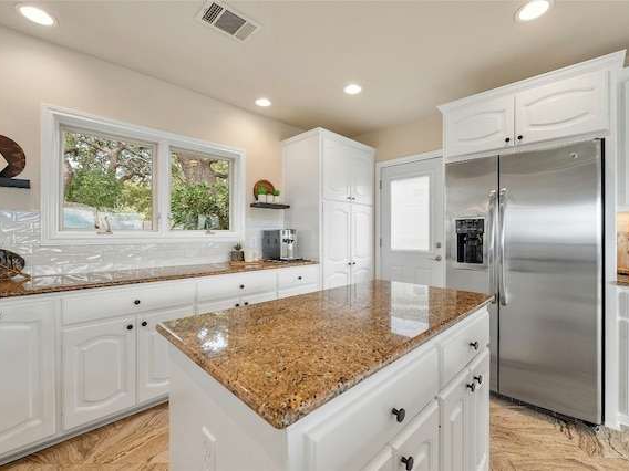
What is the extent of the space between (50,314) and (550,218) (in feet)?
10.1

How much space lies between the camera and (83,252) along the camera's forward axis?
7.38 ft

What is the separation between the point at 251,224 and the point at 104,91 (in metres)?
1.62

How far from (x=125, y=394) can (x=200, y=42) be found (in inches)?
93.7

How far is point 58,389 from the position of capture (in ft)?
5.74

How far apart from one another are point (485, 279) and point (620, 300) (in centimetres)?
75

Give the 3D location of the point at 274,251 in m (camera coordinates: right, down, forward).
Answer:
(-0.42, 0.17, 3.21)

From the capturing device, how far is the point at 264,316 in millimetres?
1131

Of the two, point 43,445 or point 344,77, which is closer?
point 43,445

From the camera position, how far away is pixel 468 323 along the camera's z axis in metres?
1.22

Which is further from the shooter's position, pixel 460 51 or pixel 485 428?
pixel 460 51

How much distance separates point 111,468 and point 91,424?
14.6 inches

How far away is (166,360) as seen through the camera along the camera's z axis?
2.19 m

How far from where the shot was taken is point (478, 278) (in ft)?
7.41

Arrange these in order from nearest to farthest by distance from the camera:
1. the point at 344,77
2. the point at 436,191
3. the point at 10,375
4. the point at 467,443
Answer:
the point at 467,443 < the point at 10,375 < the point at 344,77 < the point at 436,191

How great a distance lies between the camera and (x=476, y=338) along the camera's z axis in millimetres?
1267

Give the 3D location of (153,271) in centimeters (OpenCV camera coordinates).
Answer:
(-123, 28, 236)

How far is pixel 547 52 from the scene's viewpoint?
208cm

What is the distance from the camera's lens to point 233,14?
1.82 meters

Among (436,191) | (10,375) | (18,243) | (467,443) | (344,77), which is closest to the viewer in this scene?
(467,443)

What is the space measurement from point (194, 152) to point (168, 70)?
2.33 feet

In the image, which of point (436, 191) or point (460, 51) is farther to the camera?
point (436, 191)

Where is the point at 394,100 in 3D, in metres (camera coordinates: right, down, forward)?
(0.79, -1.32, 2.89)
